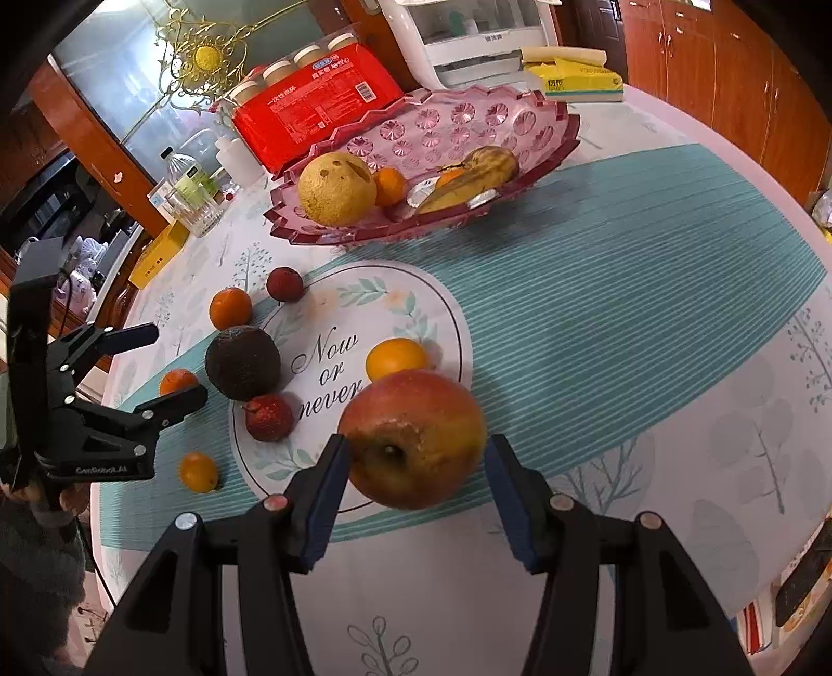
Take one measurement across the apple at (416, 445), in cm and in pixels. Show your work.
True span ≈ 5.8 cm
Opposite edges: (398, 371), (431, 505)
Span in pixels = √((431 - 398)² + (505 - 371)²) = 138 px
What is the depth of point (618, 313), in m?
0.166
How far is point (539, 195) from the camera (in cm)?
23.3
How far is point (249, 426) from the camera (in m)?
0.189
